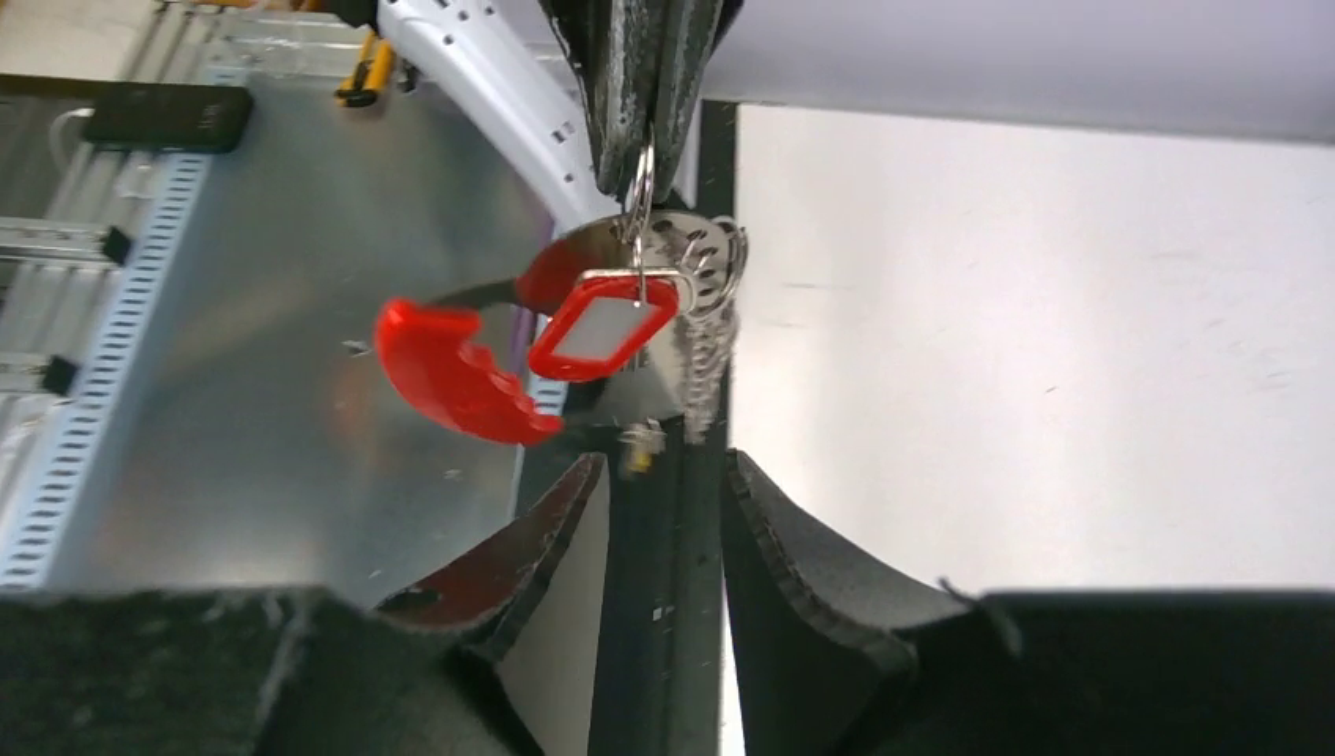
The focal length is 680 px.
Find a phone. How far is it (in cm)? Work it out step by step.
Pixel: (150, 117)
Endpoints: (92, 114), (248, 121)
Size in the image = √((248 − 92)² + (121 − 114)²) = 156 px
Actual size ≈ 15.0 cm
Distance = focal length × actual size ÷ size in the image = 680 × 15.0 ÷ 156 = 65.4 cm
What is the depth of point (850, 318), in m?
0.59
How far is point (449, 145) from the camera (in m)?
0.65
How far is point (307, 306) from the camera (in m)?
0.58
